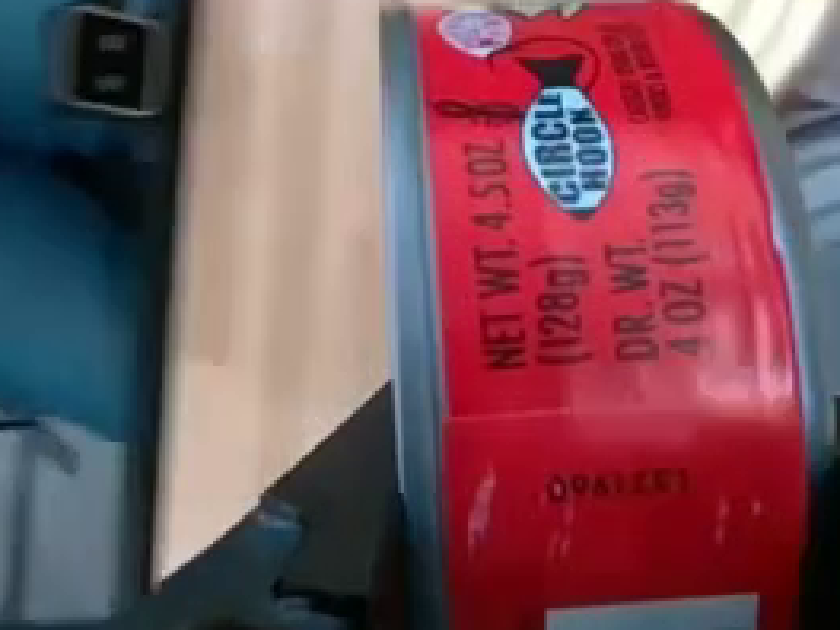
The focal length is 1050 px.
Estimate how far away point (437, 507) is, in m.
0.08
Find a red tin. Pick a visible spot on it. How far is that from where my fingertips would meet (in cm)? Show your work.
Where the fingertips would meet: at (595, 433), depth ~ 10.9 cm
Red tin: at (609, 396), depth ~ 7.7 cm
Forward = object depth - fingertip depth = 7.7 - 10.9 = -3.2 cm
Right of the fingertips ~ -0.2 cm
Down from the fingertips ~ -0.8 cm
Distance = sqrt(forward**2 + right**2 + down**2) = sqrt((-3.2)**2 + (-0.2)**2 + (-0.8)**2) = 3.3 cm
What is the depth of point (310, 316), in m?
0.41
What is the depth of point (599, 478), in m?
0.08
